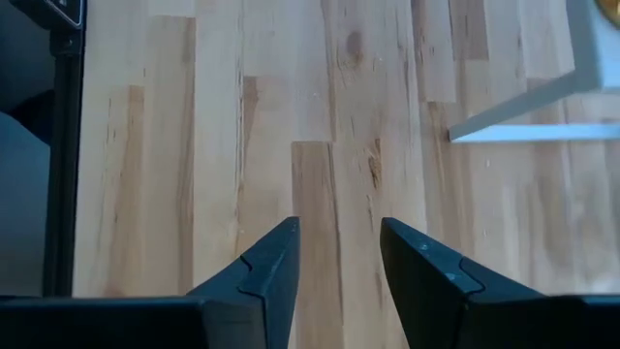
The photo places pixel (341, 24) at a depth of 32.2cm.
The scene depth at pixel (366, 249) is 29.9cm.
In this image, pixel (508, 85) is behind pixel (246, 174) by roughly 5.4cm.
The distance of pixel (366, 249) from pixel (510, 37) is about 28.9cm.
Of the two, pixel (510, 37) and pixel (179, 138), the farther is pixel (510, 37).
